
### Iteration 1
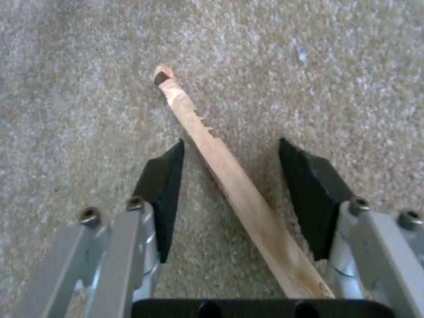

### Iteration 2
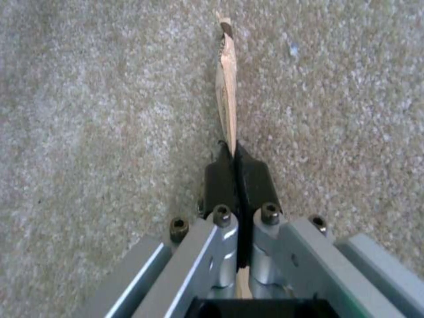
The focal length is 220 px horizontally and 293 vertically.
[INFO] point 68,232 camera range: 13.3 centimeters.
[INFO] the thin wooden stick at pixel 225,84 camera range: 12.1 centimeters.
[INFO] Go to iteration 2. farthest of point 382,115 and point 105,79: Point 105,79.
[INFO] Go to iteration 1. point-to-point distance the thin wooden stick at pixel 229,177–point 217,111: 3.7 centimeters.
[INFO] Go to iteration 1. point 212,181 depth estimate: 12.9 centimeters.
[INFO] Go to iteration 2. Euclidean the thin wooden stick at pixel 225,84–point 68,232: 12.0 centimeters.
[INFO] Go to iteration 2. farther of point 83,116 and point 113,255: Point 83,116.
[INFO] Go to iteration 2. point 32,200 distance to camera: 14.5 centimeters.
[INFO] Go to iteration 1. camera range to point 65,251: 6.5 centimeters.
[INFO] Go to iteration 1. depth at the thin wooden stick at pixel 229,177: 12.2 centimeters.
